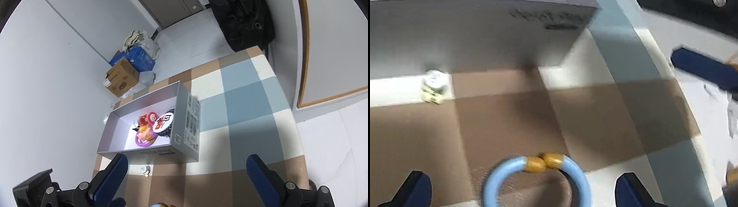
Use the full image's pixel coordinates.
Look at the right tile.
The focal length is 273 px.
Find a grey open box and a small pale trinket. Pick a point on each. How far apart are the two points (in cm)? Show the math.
Grey open box: at (434, 36), depth ≈ 13.3 cm
Small pale trinket: at (434, 89), depth ≈ 15.0 cm
Offset across the image ≈ 2.7 cm
Depth offset = 15.0 − 13.3 = 1.7 cm
Total distance = √(offset across the image² + depth offset²) = √(2.7² + 1.7²) = 3.2 cm
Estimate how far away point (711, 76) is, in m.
0.157
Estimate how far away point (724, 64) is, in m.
0.151
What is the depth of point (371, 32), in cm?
11.6
